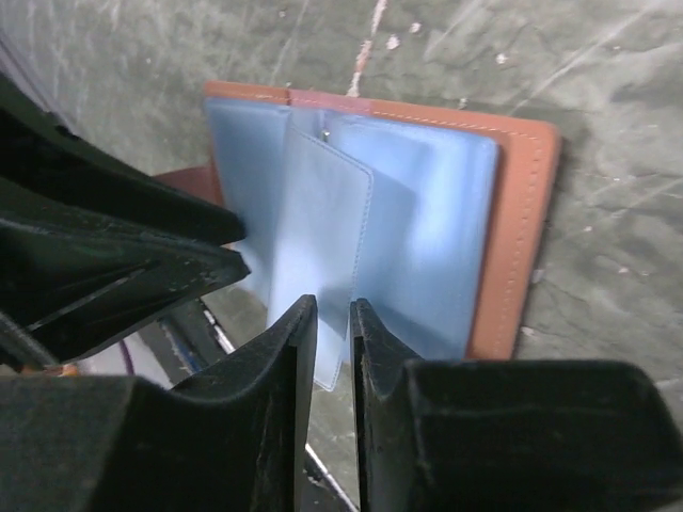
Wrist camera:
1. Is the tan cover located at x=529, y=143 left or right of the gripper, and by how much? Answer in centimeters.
Right by 5 centimeters.
